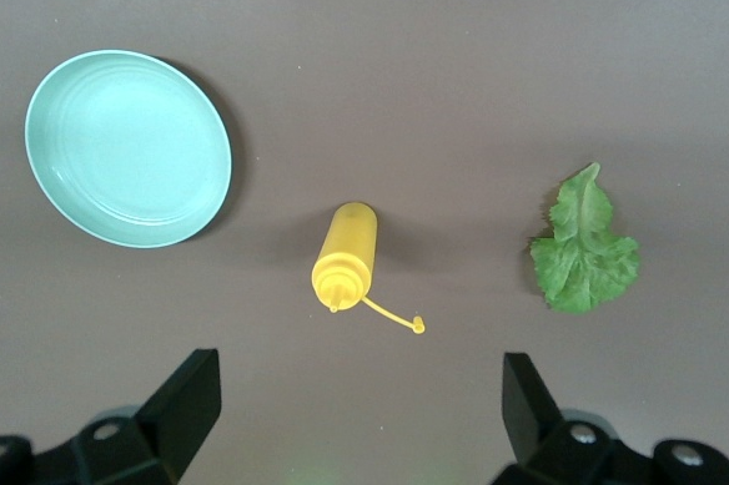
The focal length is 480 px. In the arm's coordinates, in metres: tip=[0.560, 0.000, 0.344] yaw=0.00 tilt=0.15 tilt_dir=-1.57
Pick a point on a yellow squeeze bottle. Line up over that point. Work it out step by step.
Yellow squeeze bottle: at (346, 256)
Where the gripper would land: (383, 156)
Gap right in the picture ≈ -0.028 m
Gap up in the picture ≈ -0.053 m
Picture right, in the arm's axes = (cos(yaw), sin(yaw)) = (cos(0.00), sin(0.00)) = (1.000, 0.000)
Picture up, in the arm's axes = (-sin(yaw), cos(yaw)) = (0.000, 1.000)
Move = gap right × picture right + gap up × picture up = -0.028 × (1.000, 0.000) + (-0.053) × (0.000, 1.000) = (-0.028, -0.053) m
New position = tip + move = (0.560, 0.000) + (-0.028, -0.053) = (0.532, -0.053) m
Length of the move = √((-0.028)² + (-0.053)²) = 0.060 m
Already lined up (within 0.02 m)? 0.060 ≥ 0.02, so no
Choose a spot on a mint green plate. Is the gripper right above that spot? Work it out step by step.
Mint green plate: at (129, 148)
Where the gripper would land: (383, 156)
Gap right in the picture ≈ -0.257 m
Gap up in the picture ≈ 0.011 m
Picture right, in the arm's axes = (cos(yaw), sin(yaw)) = (cos(0.00), sin(0.00)) = (1.000, 0.000)
Picture up, in the arm's axes = (-sin(yaw), cos(yaw)) = (0.000, 1.000)
Move = gap right × picture right + gap up × picture up = -0.257 × (1.000, 0.000) + 0.011 × (0.000, 1.000) = (-0.257, 0.011) m
New position = tip + move = (0.560, 0.000) + (-0.257, 0.011) = (0.303, 0.011) m
Length of the move = √((-0.257)² + 0.011²) = 0.257 m
Lined up (within 0.02 m)? 0.257 ≥ 0.02, so no
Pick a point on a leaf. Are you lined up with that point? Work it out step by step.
Leaf: at (584, 247)
Where the gripper would land: (383, 156)
Gap right in the picture ≈ 0.214 m
Gap up in the picture ≈ -0.099 m
Picture right, in the arm's axes = (cos(yaw), sin(yaw)) = (cos(0.00), sin(0.00)) = (1.000, 0.000)
Picture up, in the arm's axes = (-sin(yaw), cos(yaw)) = (0.000, 1.000)
Move = gap right × picture right + gap up × picture up = 0.214 × (1.000, 0.000) + (-0.099) × (0.000, 1.000) = (0.214, -0.099) m
New position = tip + move = (0.560, 0.000) + (0.214, -0.099) = (0.774, -0.099) m
Length of the move = √(0.214² + (-0.099)²) = 0.236 m
Lined up (within 0.02 m)? 0.236 ≥ 0.02, so no
